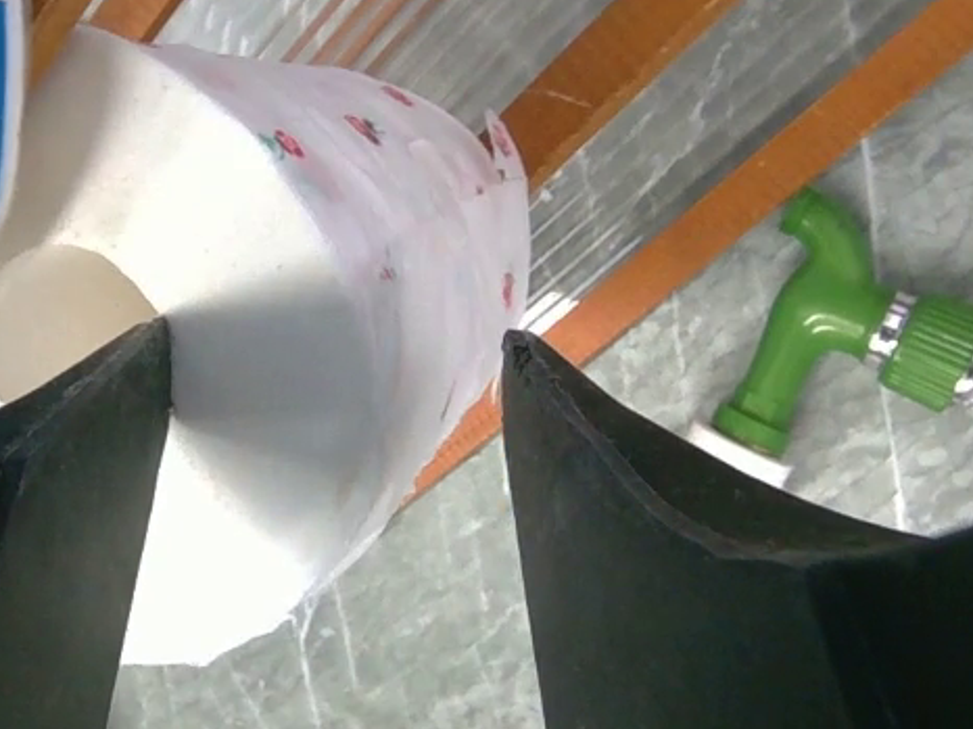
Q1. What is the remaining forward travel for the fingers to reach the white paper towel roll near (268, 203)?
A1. 0.3 inches

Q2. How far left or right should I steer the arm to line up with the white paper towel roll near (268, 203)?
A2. Left by 0.4 inches

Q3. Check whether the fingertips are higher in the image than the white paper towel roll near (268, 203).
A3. No

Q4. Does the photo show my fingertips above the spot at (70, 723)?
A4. Yes

